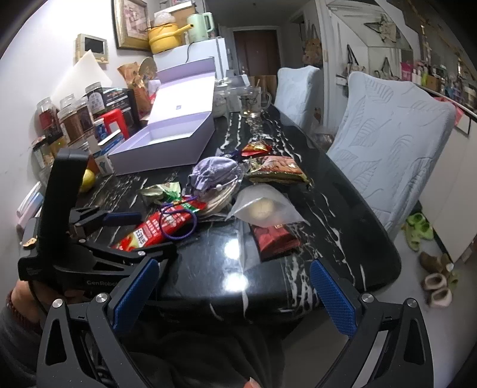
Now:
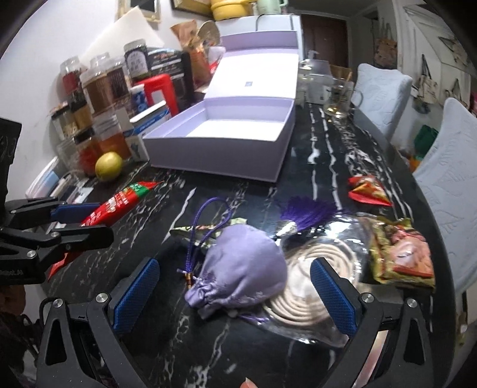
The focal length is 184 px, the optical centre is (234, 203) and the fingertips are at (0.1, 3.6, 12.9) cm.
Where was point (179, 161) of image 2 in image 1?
[135, 166]
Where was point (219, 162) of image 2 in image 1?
[160, 159]
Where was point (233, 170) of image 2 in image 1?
[170, 163]
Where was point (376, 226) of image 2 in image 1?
[252, 160]
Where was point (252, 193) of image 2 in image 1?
[182, 171]
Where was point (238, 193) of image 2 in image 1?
[174, 173]
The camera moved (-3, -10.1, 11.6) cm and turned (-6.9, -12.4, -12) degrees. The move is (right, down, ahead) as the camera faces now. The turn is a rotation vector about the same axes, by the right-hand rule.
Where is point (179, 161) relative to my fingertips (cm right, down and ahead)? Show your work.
Same point in image 1: (135, 166)
Lens distortion: too large to triangulate
Estimated depth ≈ 27.2 cm
Right of the camera ≈ -8.6 cm
Down from the camera ≈ -6.5 cm
Offset = (right, down, depth) - fingertips = (-8.6, -6.5, 27.2) - (0.1, 3.6, 12.9) = (-8.7, -10.1, 14.3) cm
Between the fingers? no
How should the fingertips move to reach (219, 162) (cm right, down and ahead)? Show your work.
Same point in image 1: (160, 159)
Lens distortion: too large to triangulate
Estimated depth ≈ 24.5 cm
Right of the camera = (x - centre x) · depth / focal length = (219 - 234) · 24.5 / 184 = -2.0 cm
Down from the camera = (y - centre y) · depth / focal length = (162 - 203) · 24.5 / 184 = -5.5 cm
Offset = (right, down, depth) - fingertips = (-2.0, -5.5, 24.5) - (0.1, 3.6, 12.9) = (-2.1, -9.1, 11.6) cm
Between the fingers? no
